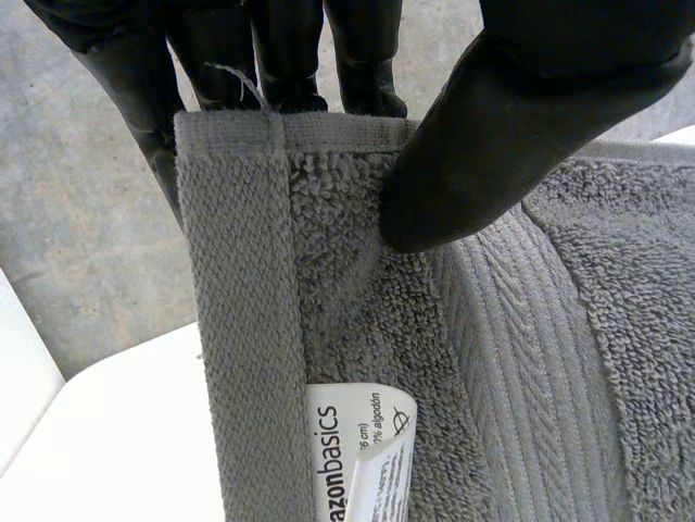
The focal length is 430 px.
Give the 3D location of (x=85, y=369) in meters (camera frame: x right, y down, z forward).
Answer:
(-0.348, 0.138, 0.558)

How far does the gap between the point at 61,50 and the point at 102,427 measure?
0.438 meters

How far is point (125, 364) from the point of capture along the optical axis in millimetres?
540

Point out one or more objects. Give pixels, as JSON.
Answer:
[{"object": "white label", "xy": [354, 445]}]

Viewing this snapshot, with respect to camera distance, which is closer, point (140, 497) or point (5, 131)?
point (140, 497)

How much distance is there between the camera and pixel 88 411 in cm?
45.2

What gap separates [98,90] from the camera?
0.525 metres

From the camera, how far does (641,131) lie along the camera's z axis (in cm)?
82.0

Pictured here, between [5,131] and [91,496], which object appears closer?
[91,496]

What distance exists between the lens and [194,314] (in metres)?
0.613

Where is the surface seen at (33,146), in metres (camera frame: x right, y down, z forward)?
(-0.383, -0.144, 0.513)

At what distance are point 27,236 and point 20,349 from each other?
0.463ft

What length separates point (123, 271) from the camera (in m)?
0.571

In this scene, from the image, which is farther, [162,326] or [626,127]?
[626,127]

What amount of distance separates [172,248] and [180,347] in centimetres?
13.8

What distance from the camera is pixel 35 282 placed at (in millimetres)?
539

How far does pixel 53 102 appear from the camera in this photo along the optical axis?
20.16 inches

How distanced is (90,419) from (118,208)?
26.4 centimetres
